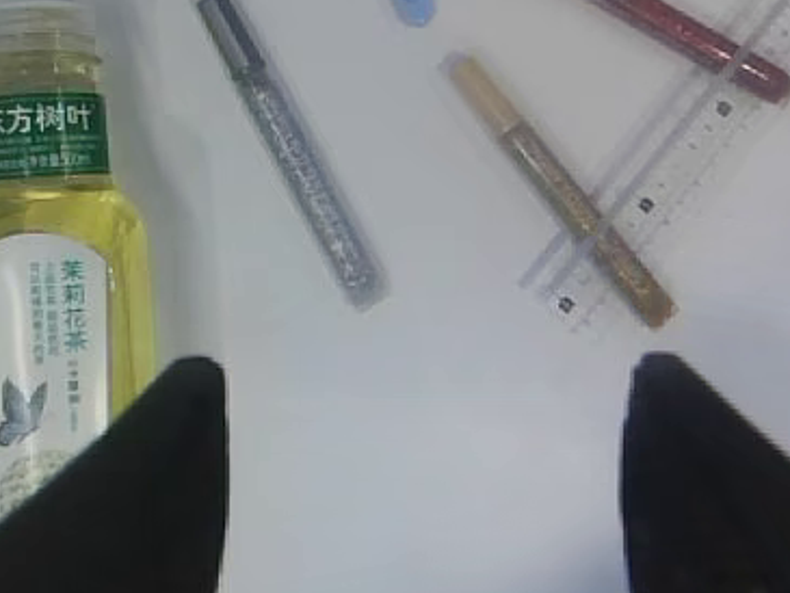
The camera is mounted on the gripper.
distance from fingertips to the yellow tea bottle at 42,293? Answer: approx. 239 mm
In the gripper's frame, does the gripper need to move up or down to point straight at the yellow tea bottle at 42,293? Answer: down
